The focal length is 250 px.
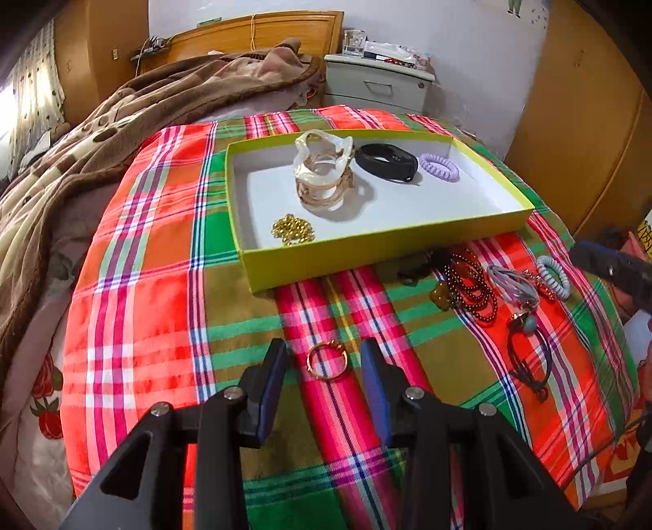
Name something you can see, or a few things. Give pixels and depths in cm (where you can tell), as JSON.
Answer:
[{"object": "lilac coil tie", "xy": [439, 167]}, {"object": "plaid cloth", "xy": [163, 285], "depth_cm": 14.1}, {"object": "pale coil tie", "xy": [551, 277]}, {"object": "shallow yellow-green box", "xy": [367, 248], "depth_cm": 14.5}, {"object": "gold ring", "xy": [326, 361]}, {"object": "black band", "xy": [387, 163]}]

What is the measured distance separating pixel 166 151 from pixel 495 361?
0.41 m

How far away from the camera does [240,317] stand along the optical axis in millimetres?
136

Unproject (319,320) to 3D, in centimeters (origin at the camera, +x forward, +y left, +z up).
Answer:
(14.0, 0.2, -2.2)

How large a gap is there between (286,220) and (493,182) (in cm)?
24.4

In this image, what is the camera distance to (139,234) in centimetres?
16.9

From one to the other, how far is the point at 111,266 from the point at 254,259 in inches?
5.24

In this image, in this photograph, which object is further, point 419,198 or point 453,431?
point 419,198

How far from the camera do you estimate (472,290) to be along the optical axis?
0.16 meters

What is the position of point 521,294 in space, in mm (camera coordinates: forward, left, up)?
(145, -150, -11)

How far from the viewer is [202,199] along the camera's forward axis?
196 mm

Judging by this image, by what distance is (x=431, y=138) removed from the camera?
260mm

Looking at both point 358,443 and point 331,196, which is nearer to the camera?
point 358,443

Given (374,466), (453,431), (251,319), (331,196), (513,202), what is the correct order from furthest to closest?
(513,202)
(331,196)
(251,319)
(374,466)
(453,431)

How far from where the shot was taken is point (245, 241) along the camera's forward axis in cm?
16.5

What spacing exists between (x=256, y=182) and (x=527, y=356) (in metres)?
0.26

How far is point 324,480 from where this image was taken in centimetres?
8.8

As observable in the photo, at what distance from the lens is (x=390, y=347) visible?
0.13 meters
